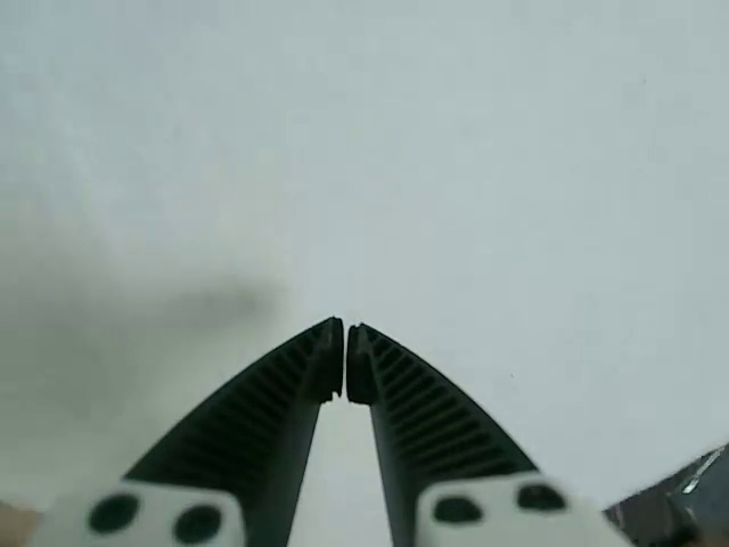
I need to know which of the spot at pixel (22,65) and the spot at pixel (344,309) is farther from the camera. spot at pixel (344,309)
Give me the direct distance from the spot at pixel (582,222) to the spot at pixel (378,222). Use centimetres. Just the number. 7.7
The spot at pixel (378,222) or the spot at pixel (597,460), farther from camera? spot at pixel (597,460)
